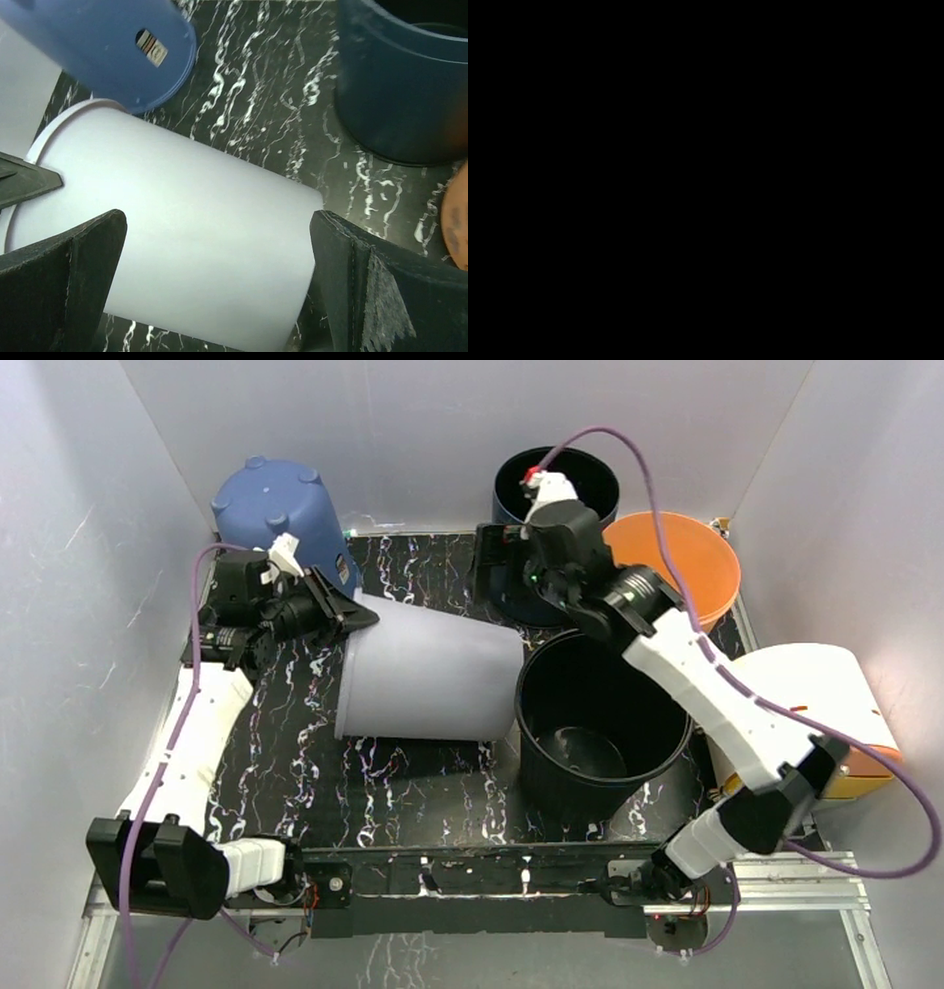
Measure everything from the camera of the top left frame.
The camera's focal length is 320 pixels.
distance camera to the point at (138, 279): 27.6 cm
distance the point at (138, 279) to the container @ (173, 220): 5.9 cm
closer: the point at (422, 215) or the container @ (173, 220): the container @ (173, 220)
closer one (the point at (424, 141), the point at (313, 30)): the point at (424, 141)
